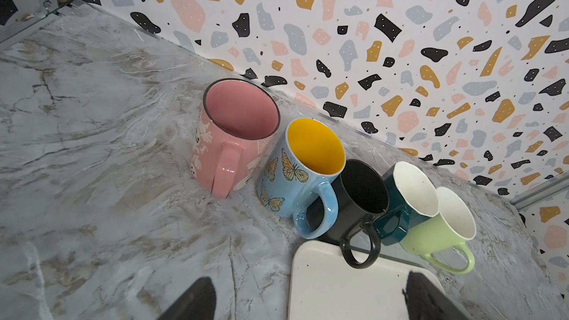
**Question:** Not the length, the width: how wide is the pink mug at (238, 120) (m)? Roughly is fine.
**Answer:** 0.08

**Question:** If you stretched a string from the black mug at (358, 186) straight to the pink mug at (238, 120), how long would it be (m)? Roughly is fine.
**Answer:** 0.19

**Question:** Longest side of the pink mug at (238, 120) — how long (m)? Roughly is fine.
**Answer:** 0.13

